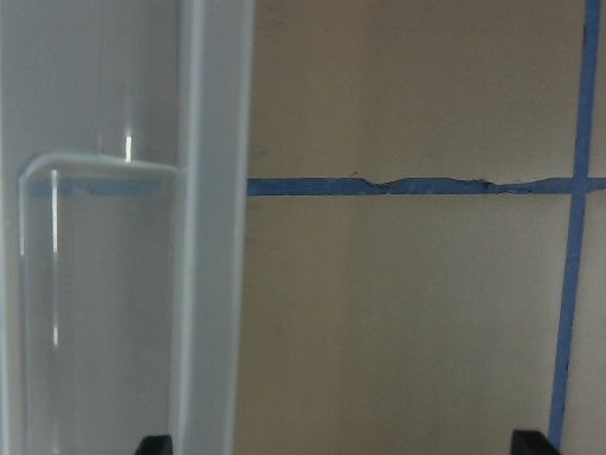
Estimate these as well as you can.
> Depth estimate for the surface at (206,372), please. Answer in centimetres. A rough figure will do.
It's about 34 centimetres away.
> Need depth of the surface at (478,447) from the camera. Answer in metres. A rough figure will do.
The camera is 0.37 metres from the surface at (478,447).
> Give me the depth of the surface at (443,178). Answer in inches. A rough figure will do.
Approximately 13 inches.
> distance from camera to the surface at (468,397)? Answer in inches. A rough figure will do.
Maybe 14 inches.
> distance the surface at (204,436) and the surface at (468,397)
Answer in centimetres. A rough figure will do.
I'd say 17 centimetres.
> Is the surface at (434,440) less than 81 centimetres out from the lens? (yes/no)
Yes.
